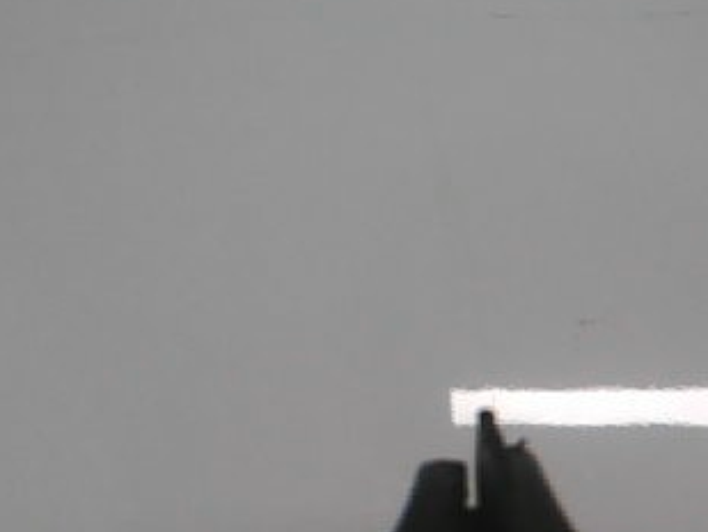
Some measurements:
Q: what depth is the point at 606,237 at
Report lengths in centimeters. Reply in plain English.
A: The range from the camera to the point at 606,237 is 33.7 centimeters.
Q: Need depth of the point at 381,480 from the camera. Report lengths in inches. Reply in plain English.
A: From the lens, the point at 381,480 is about 13.3 inches away.
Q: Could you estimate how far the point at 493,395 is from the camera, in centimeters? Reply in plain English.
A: The estimated depth of the point at 493,395 from the camera is 33.6 centimeters.
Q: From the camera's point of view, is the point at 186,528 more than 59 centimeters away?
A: Nope
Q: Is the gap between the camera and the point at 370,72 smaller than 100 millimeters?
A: Nope
